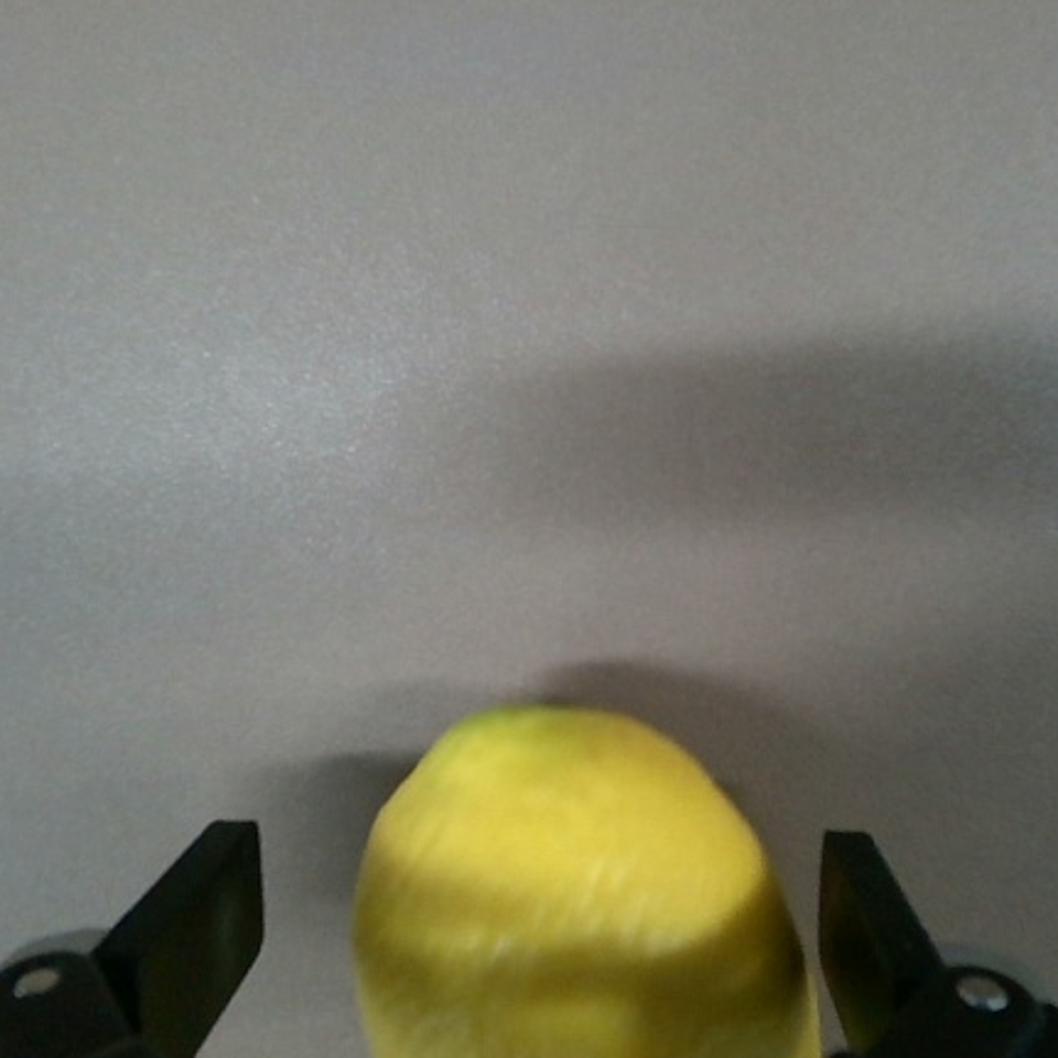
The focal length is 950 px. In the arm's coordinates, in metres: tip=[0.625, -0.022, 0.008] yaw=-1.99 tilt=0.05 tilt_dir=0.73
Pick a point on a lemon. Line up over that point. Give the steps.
Lemon: pixel (583, 887)
Where the gripper would land: (542, 876)
Gap right in the image ≈ 0.010 m
Gap up in the image ≈ 0.015 m
Image right, in the arm's axes = (cos(yaw), sin(yaw)) = (cos(-1.99), sin(-1.99)) = (-0.407, -0.913)
Image up, in the arm's axes = (-sin(yaw), cos(yaw)) = (0.913, -0.407)
Move = gap right × image right + gap up × image up = 0.010 × (-0.407, -0.913) + 0.015 × (0.913, -0.407) = (0.010, -0.015) m
Target = tip + move = (0.625, -0.022) + (0.010, -0.015) = (0.635, -0.037) m
Length of the move = √(0.010² + (-0.015)²) = 0.018 m
Already lined up (within 0.02 m)? 0.018 < 0.02, so yes
